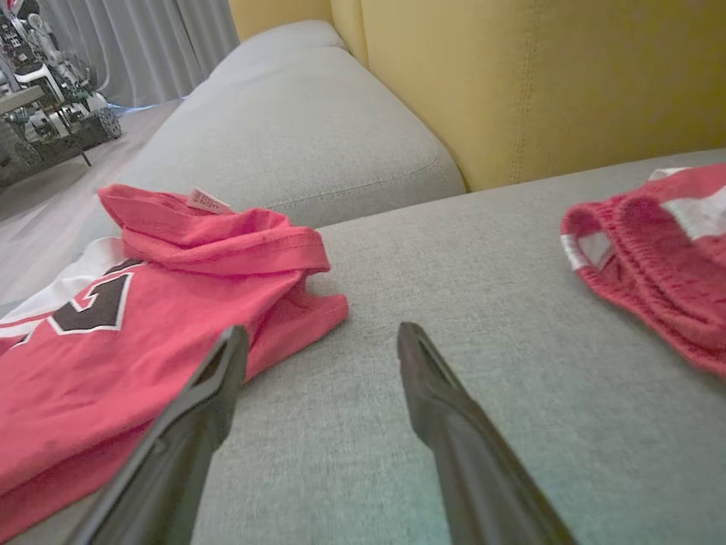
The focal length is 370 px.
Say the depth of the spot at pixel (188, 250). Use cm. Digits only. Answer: 20.5
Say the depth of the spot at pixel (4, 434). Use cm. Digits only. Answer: 13.7
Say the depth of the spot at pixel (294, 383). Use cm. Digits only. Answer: 18.2
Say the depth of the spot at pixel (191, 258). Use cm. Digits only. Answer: 19.9
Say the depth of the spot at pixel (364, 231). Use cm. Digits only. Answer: 29.1
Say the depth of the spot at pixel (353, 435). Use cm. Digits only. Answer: 15.8
